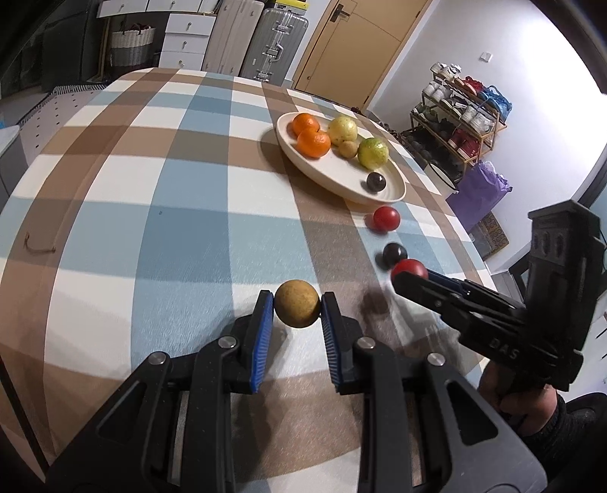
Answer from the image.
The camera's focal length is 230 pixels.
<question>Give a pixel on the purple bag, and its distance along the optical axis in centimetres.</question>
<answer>481,189, 118 cm</answer>
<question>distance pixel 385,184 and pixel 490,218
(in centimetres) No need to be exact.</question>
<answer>165 cm.</answer>
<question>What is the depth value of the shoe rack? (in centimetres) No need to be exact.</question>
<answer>139 cm.</answer>
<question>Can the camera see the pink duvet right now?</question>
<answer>Nope.</answer>
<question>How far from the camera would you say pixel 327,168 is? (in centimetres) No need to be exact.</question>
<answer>32 cm.</answer>
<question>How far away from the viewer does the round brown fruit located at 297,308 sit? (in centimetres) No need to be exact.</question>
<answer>12 cm.</answer>
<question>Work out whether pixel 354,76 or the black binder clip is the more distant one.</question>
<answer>No black binder clip visible.</answer>
